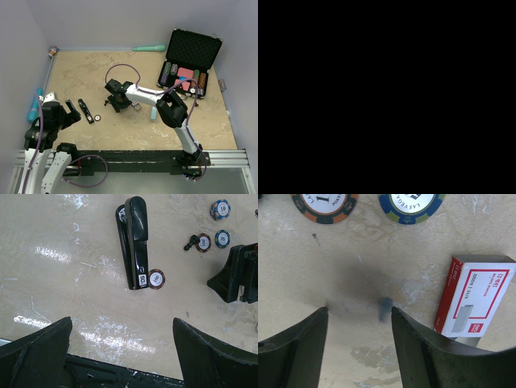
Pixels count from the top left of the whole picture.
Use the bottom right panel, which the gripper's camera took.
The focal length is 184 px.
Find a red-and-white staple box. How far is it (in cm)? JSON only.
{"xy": [480, 296], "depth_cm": 13.2}
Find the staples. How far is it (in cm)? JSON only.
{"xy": [384, 309], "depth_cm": 15.6}
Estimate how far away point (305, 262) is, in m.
0.13
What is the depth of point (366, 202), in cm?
11.2
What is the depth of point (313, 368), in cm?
10.6
